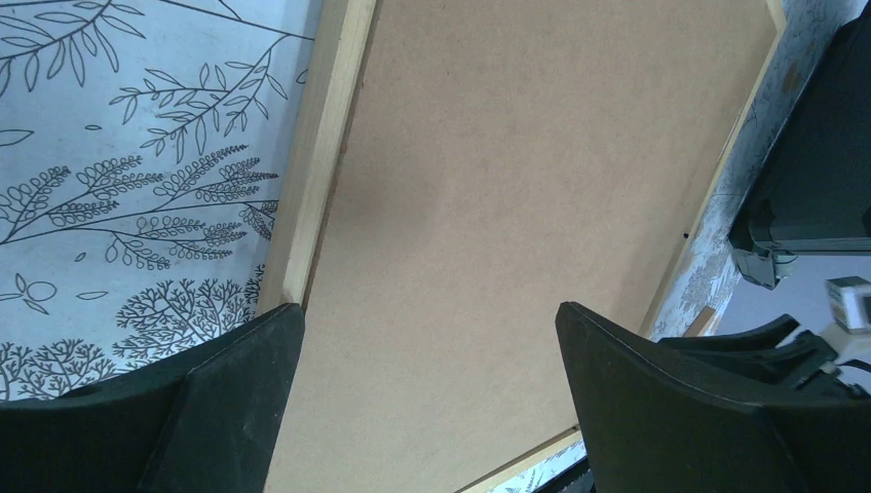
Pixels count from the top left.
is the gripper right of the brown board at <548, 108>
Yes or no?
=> no
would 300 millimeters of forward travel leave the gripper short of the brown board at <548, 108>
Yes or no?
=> no
